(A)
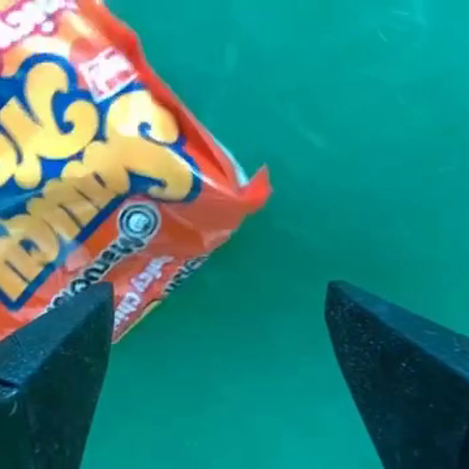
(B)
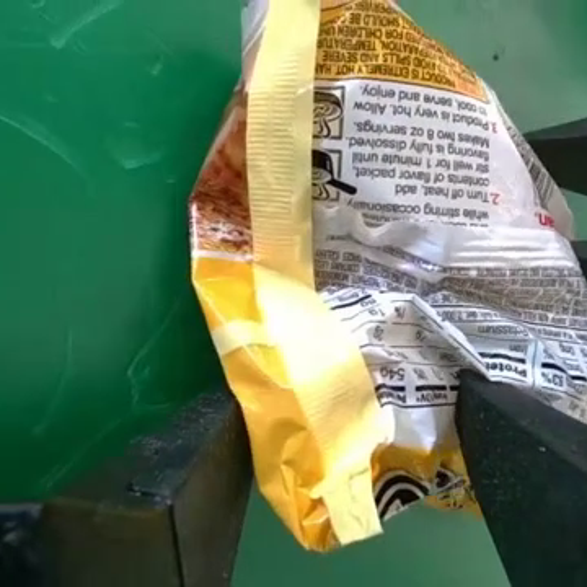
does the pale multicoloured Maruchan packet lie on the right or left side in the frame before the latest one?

Left.

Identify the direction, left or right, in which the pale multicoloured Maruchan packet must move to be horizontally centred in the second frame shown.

Left.

